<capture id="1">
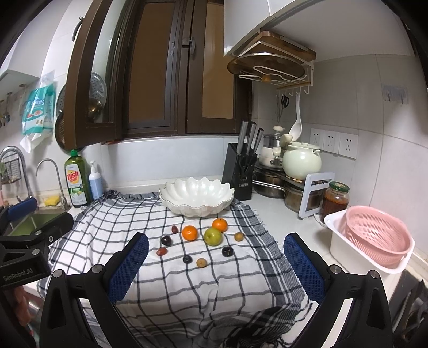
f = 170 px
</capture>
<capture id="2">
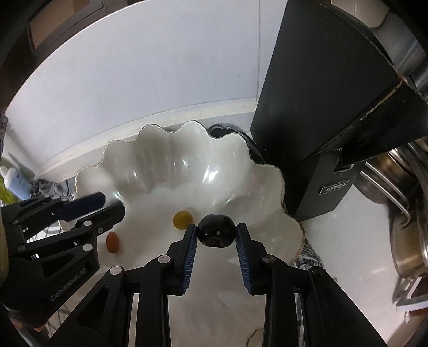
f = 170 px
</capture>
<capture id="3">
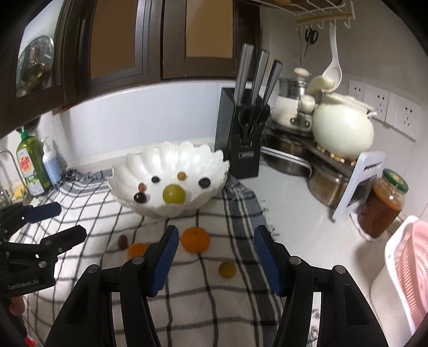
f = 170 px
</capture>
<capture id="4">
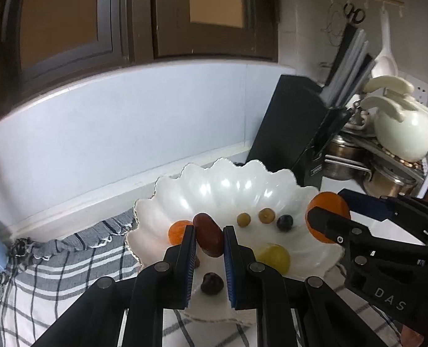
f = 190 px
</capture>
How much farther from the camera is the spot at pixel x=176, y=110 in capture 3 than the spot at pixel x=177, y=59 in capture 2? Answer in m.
0.299m
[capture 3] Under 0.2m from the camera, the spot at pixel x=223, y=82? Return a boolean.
false
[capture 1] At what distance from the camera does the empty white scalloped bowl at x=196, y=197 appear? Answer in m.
0.692m
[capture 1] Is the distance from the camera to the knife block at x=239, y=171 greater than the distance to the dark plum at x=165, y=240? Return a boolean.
true
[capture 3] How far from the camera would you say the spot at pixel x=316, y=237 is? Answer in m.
0.272m
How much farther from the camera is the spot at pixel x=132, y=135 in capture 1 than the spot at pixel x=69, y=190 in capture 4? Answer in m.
0.479m
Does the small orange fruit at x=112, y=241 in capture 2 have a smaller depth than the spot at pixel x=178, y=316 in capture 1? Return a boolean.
true
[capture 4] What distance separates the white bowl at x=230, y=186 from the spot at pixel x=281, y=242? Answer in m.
0.137m
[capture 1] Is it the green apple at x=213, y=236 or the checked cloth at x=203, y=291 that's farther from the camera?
the green apple
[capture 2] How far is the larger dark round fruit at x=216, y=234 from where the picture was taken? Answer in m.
0.110m
